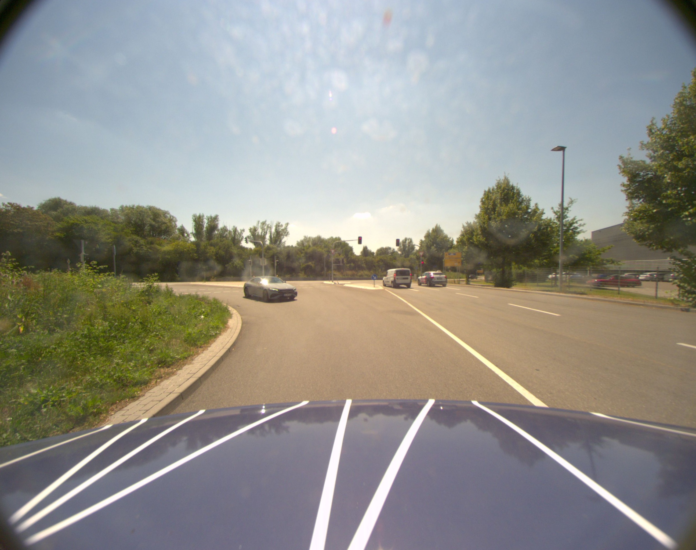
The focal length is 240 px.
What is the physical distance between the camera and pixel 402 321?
827 cm

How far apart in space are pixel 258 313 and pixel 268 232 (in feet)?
195

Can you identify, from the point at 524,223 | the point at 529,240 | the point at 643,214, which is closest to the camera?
the point at 643,214

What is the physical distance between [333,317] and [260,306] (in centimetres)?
539

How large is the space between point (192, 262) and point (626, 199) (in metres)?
52.5

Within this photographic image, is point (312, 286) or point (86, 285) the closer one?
point (86, 285)

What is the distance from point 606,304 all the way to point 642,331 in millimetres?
5060

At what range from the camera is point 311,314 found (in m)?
10.5

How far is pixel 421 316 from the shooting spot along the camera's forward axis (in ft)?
29.4

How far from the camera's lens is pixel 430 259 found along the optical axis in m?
47.2

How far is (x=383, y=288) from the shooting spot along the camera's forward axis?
22581 millimetres

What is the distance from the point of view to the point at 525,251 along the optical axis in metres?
19.9

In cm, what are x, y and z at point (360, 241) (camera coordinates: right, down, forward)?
(155, -490, 3351)

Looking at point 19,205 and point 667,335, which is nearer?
point 667,335

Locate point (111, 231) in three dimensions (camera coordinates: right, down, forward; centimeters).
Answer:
(-3769, -723, 3873)

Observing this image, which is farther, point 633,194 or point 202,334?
point 633,194

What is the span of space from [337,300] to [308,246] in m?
50.8

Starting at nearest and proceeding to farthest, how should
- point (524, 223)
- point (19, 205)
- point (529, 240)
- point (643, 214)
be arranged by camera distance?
point (643, 214) < point (529, 240) < point (524, 223) < point (19, 205)

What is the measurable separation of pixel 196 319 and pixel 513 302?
13437 mm

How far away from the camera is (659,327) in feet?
20.2

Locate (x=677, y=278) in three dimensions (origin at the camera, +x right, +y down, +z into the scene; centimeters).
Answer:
(1036, 2, 771)

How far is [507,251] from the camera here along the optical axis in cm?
2073

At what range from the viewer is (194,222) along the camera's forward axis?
2098 inches
